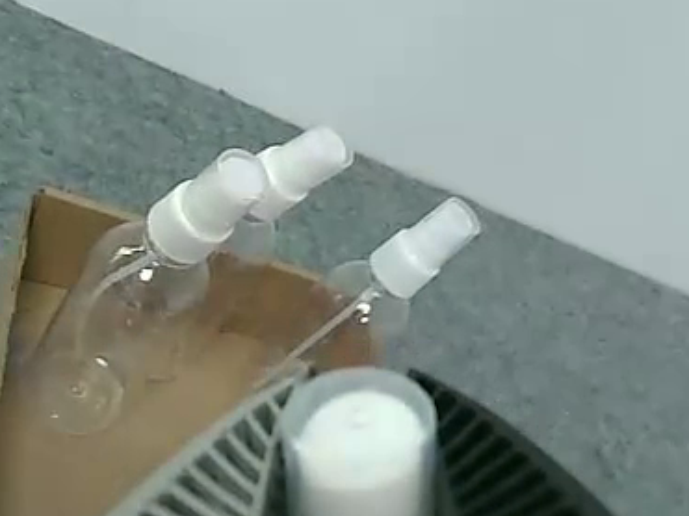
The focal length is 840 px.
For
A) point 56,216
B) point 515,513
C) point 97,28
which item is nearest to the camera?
point 515,513

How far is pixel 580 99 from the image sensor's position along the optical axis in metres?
0.583

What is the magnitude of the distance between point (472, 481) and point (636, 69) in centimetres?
51.9

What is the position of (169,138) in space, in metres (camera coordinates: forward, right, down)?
(0.512, -0.102, -0.070)

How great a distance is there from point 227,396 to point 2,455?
106 mm

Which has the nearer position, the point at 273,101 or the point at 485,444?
the point at 485,444

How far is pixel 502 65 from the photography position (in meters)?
0.562

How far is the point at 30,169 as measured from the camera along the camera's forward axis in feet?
1.424

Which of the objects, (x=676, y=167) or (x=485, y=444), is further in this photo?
(x=676, y=167)

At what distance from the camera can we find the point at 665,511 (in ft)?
1.774

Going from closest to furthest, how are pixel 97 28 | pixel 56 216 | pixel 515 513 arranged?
pixel 515 513 < pixel 56 216 < pixel 97 28

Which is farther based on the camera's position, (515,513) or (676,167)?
(676,167)

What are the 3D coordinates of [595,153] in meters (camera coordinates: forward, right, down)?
(0.619, 0.188, -0.079)

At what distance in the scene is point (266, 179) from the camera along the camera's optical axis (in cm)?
26.9

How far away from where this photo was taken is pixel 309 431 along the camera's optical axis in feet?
0.373

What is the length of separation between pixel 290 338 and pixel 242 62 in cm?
20.9

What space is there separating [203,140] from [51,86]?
0.089 metres

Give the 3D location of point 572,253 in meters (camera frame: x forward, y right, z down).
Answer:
(0.683, 0.190, -0.004)

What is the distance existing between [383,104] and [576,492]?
501 millimetres

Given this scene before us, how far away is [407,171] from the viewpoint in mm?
625

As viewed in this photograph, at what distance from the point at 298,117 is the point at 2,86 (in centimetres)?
19.0

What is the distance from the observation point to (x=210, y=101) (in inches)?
21.69

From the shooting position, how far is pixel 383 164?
62.7 cm
